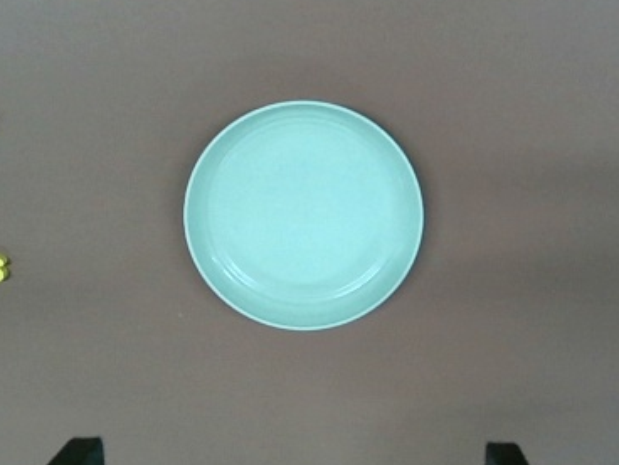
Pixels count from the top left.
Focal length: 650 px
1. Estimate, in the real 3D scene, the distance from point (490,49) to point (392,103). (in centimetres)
Close to 9.0 cm.
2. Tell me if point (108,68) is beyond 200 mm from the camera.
yes
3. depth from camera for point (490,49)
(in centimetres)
The depth is 52.0 cm.
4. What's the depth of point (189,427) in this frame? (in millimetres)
I'd estimate 640 mm.
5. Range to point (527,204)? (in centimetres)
Approximately 55.9 cm.
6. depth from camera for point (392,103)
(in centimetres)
I'd say 53.6 cm.
